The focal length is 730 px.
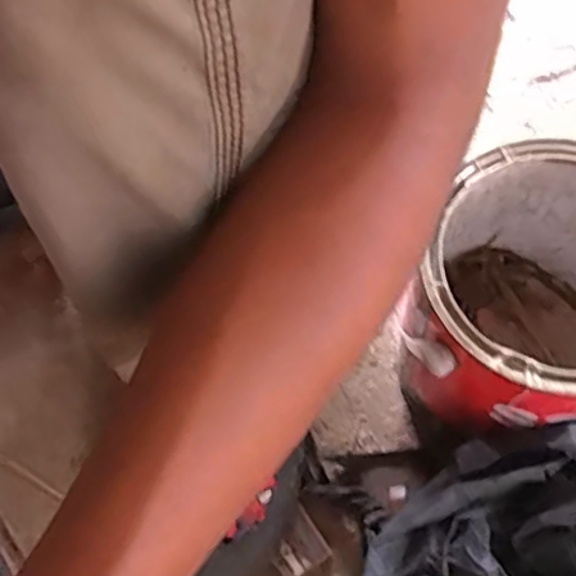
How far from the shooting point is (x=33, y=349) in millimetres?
561

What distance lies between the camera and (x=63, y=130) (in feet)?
0.623

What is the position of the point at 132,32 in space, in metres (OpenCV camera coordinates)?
(-0.036, -0.059, 0.172)

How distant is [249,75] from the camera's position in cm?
20.5

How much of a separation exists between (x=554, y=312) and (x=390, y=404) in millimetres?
137

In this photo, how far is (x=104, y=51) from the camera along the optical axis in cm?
17.3

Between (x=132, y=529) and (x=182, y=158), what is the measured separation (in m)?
0.109

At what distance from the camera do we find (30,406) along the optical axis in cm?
54.3

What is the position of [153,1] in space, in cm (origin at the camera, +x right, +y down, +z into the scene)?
(-3.0, -6.4, 16.7)

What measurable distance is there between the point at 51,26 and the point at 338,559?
0.410m

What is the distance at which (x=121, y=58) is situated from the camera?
178mm

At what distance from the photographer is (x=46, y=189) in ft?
0.689

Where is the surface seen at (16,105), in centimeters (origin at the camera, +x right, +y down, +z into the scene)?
(-6.5, -4.3, 17.7)

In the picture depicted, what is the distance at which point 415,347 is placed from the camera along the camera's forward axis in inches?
16.27

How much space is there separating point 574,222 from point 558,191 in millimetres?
31

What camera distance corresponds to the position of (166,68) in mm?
188
